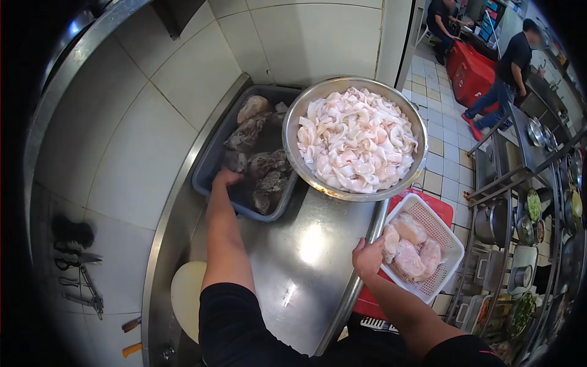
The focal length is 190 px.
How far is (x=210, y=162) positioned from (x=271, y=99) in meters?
0.35

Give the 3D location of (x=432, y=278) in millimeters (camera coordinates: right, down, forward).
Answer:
(589, 440, 679)

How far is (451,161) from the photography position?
4.647 feet

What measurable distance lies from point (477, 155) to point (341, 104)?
1644 mm

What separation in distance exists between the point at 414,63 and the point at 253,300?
2.90 metres

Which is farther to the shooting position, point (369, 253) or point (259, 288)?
point (259, 288)

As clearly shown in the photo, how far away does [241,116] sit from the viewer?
0.68 m

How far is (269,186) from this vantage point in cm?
58.4

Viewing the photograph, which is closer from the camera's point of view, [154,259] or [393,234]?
[154,259]

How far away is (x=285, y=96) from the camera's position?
0.70 m

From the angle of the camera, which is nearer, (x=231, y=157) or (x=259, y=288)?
(x=259, y=288)

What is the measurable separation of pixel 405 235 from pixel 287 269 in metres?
0.54

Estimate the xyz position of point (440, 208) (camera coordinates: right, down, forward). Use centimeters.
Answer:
(67.5, 11.5, 79.2)

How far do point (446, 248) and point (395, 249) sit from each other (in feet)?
1.04

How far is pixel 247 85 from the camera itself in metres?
0.71

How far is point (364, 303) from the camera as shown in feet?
2.25

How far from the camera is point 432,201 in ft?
2.73

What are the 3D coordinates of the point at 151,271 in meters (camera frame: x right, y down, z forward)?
(-0.576, 0.309, 0.447)

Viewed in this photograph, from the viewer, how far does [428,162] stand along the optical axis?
1.47 m

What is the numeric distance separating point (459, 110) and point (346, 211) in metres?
2.17

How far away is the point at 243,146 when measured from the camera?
0.66 metres
